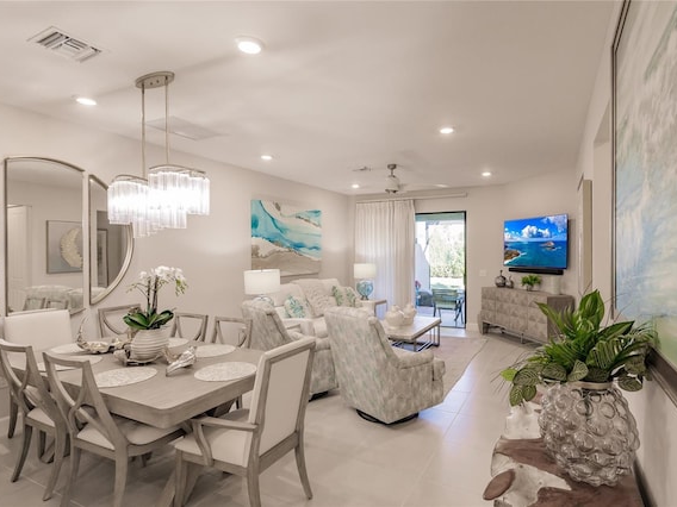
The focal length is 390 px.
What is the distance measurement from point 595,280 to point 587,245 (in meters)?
0.39

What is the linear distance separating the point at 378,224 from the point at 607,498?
7016 millimetres

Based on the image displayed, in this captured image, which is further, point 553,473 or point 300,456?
point 300,456

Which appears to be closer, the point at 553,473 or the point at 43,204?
the point at 553,473

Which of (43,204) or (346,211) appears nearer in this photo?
(43,204)

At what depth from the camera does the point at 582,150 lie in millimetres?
4088

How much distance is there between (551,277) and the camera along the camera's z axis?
229 inches

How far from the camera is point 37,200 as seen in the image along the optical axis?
11.4ft

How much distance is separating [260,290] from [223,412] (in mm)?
2365

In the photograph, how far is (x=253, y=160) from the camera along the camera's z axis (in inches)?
202

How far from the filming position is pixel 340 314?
3.31 metres

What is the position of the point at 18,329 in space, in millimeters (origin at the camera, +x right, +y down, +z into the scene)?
(-2502, 592, 3132)

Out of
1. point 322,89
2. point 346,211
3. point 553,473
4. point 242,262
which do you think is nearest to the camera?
point 553,473

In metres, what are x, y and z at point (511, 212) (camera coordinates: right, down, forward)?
(2.98, -0.71, 6.68)

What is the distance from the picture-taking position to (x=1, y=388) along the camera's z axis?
326 centimetres

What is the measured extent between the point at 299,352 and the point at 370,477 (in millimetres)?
1107

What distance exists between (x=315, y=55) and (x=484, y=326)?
5.71 meters

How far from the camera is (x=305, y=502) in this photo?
2302 millimetres

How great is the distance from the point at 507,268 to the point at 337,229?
3261 millimetres

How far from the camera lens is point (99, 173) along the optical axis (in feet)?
12.8

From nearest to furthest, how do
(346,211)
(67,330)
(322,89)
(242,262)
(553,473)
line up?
1. (553,473)
2. (322,89)
3. (67,330)
4. (242,262)
5. (346,211)

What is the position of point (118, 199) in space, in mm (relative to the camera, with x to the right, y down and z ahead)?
(-1615, -399, 2927)

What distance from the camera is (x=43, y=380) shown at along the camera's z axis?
2.35 m
